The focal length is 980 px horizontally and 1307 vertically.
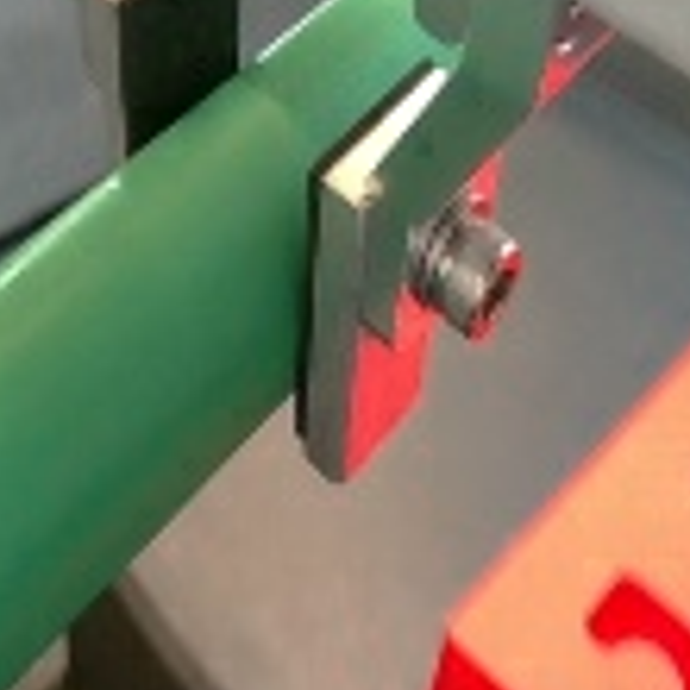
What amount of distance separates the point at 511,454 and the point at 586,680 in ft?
0.439

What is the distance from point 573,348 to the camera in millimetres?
455

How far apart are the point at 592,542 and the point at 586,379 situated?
13.7 centimetres

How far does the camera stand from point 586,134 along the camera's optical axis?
0.572 metres

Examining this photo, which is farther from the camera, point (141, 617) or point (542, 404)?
point (542, 404)

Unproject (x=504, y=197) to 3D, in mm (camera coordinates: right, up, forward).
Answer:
(80, 55, 524)

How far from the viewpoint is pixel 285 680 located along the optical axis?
0.323 m

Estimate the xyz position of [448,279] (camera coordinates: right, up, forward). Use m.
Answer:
(0.013, 0.006, 0.130)

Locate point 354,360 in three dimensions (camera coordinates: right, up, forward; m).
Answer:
(0.001, -0.002, 0.138)

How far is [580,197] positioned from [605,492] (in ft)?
0.749

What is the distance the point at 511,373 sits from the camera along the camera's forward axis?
43.9cm

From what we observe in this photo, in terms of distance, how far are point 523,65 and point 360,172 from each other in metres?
0.021

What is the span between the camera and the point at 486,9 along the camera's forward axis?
12.1cm

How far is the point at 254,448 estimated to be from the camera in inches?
15.26

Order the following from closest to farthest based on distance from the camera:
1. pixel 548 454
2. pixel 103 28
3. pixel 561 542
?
pixel 103 28
pixel 561 542
pixel 548 454

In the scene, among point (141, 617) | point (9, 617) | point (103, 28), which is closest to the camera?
point (9, 617)

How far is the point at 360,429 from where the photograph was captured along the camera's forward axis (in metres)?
0.148

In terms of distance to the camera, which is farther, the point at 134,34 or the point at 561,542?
the point at 561,542

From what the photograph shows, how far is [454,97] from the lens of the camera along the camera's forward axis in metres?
0.127

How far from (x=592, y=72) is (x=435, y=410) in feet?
0.870

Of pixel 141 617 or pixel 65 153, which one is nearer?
pixel 141 617

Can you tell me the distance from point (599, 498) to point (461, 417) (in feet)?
0.325

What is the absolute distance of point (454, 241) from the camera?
131 millimetres
